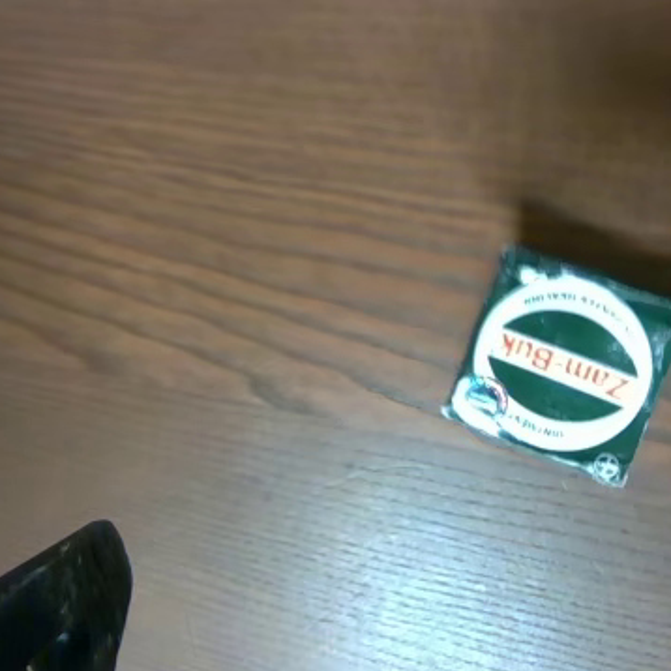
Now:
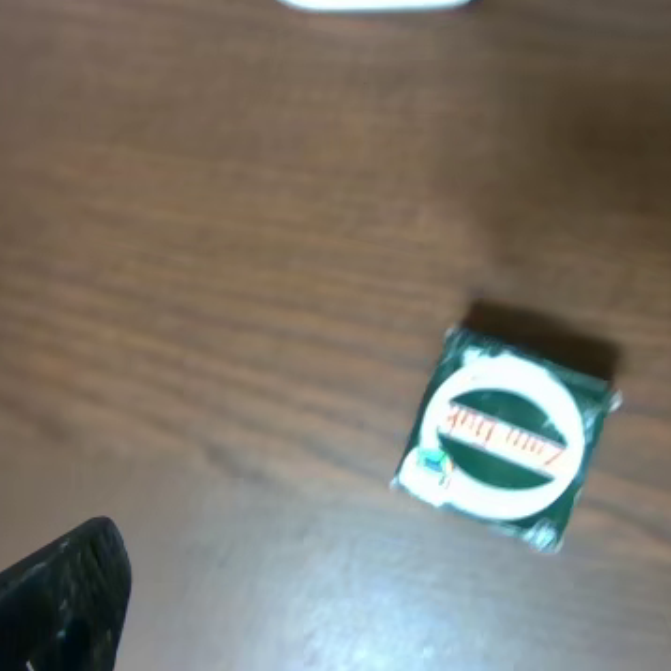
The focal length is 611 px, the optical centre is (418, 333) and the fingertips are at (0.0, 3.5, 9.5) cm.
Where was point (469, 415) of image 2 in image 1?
[525, 341]
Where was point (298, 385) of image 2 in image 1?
[343, 311]
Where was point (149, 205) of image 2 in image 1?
[182, 124]
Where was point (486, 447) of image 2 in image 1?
[544, 375]
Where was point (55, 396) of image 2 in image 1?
[96, 327]
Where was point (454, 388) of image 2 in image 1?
[509, 312]
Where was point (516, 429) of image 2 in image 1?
[577, 356]
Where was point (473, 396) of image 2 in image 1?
[529, 320]
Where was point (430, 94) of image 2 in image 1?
out of view
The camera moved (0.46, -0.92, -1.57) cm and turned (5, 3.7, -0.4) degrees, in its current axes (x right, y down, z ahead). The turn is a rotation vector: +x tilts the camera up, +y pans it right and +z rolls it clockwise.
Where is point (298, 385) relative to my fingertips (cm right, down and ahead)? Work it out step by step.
In image 1: (343, 311)
Lens distortion: small
Corrected for the turn = (343, 311) rotated by (-5, -3.7, 0.4) degrees = (302, 364)
Disparity in y = 364 − 385 = -21 px
Pixels from centre = 364 − 333 = 31 px
Depth = (focal length × move down − pixels from centre × move ahead) / disparity = (611 × (-0.92) − 31 × (-1.57)) / (-21) = (-562.12 − (-48.67)) / (-21) = -513.45 / (-21) = 24.5 cm
Right of the camera = (x − centre x) × depth / focal length = (298 − 418) × 24.5 / 611 = -4.8 cm
Down from the camera = (y − centre y) × depth / focal length = (385 − 333) × 24.5 / 611 = 2.1 cm
From the fingertips = (right, down, depth) − fingertips = (-4.8, 2.1, 24.5) − (0.0, 3.5, 9.5) = (-4.8, -1.4, 15.0) cm
Is that point where the fingertips would close? no
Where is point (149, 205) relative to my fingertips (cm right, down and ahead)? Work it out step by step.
In image 1: (182, 124)
Lens distortion: small
Corrected for the turn = (182, 124) rotated by (-5, -3.7, 0.4) degrees = (144, 175)
Disparity in y = 175 − 205 = -30 px
Pixels from centre = 175 − 333 = -158 px
Depth = (focal length × move down − pixels from centre × move ahead) / disparity = (611 × (-0.92) − (-158) × (-1.57)) / (-30) = (-562.12 − 248.06) / (-30) = -810.18 / (-30) = 27.0 cm
Right of the camera = (x − centre x) × depth / focal length = (149 − 418) × 27.0 / 611 = -11.9 cm
Down from the camera = (y − centre y) × depth / focal length = (205 − 333) × 27.0 / 611 = -5.7 cm
From the fingertips = (right, down, depth) − fingertips = (-11.9, -5.7, 27.0) − (0.0, 3.5, 9.5) = (-11.9, -9.2, 17.5) cm
Is that point where the fingertips would close? no
